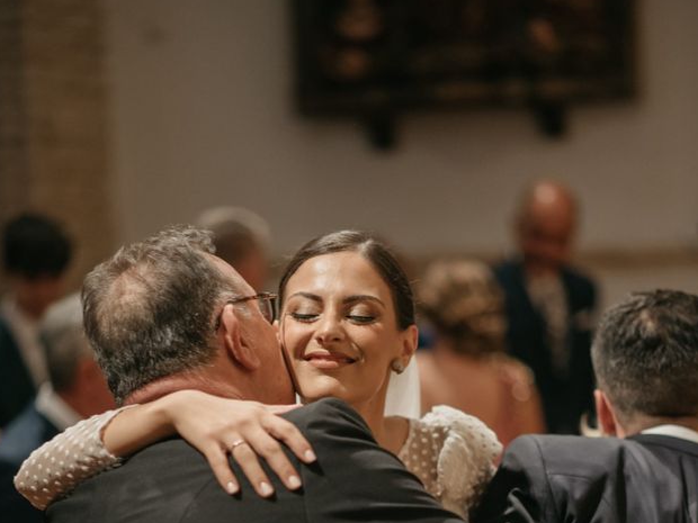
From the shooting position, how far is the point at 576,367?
20.1ft

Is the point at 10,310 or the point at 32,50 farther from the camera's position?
the point at 32,50

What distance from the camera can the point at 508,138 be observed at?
26.0ft

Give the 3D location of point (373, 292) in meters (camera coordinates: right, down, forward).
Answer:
(0.05, 0.07, 2.90)

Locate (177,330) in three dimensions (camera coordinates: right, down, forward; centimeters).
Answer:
(-30, 12, 243)

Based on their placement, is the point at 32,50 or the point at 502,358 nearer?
the point at 502,358

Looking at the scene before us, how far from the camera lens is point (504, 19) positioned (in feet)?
25.3

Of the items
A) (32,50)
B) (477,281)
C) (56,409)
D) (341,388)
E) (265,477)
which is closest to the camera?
(265,477)

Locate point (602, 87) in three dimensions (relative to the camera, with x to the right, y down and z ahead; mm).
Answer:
(1407, -967, 7716)

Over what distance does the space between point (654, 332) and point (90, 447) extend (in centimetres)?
117

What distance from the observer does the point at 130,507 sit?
2.32 metres

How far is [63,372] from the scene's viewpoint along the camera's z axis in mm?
4164

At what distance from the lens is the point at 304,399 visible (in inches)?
109

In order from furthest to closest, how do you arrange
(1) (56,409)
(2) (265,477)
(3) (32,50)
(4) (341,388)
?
(3) (32,50), (1) (56,409), (4) (341,388), (2) (265,477)

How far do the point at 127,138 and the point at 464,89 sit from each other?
1.91 m

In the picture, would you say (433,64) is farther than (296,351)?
Yes

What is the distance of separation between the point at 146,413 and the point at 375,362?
0.62m

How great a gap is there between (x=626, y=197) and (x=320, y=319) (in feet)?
17.3

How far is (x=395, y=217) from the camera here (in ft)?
25.9

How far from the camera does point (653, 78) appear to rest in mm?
7809

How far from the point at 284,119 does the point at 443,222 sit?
108cm

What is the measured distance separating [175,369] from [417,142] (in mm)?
5617

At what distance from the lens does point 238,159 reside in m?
7.91
